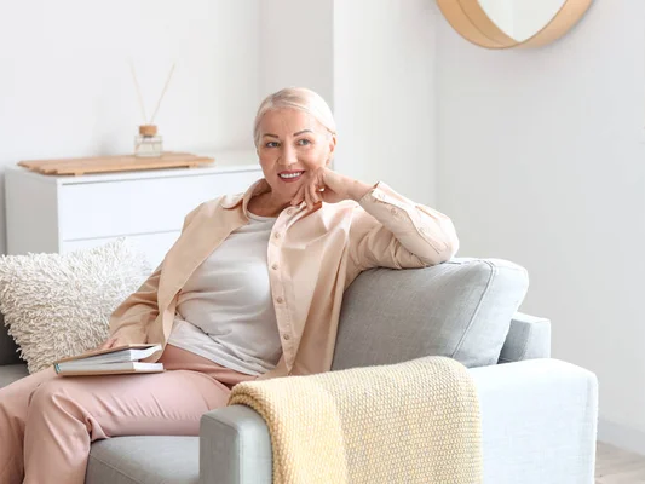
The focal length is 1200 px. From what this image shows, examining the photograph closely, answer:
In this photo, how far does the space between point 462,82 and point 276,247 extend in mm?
1800

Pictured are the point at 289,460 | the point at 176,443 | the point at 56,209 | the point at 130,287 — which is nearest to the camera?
the point at 289,460

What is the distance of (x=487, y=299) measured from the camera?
239cm

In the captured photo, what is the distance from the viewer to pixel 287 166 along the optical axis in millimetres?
2660

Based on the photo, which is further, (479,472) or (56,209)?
(56,209)

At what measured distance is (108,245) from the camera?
3.18 m

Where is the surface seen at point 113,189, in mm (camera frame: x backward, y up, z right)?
(-3899, 172, -682)

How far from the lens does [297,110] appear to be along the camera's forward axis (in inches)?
105

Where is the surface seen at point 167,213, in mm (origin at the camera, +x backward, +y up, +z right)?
(-4018, 96, -520)

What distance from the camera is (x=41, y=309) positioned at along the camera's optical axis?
2934mm

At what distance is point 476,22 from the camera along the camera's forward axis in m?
4.03

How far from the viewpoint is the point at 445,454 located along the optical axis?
221 centimetres

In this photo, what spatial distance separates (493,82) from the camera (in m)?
4.09

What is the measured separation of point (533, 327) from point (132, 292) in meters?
1.09

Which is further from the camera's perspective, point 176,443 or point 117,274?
point 117,274

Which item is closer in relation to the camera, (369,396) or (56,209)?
(369,396)

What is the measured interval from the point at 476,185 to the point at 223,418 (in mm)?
2365

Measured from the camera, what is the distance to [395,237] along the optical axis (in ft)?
8.37

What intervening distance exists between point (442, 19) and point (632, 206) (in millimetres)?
1123

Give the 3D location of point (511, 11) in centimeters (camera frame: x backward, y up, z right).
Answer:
(-396, 76, 62)

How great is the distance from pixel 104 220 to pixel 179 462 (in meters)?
1.74

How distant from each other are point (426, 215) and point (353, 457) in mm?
584

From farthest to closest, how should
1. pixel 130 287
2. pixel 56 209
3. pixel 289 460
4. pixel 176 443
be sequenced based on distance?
1. pixel 56 209
2. pixel 130 287
3. pixel 176 443
4. pixel 289 460
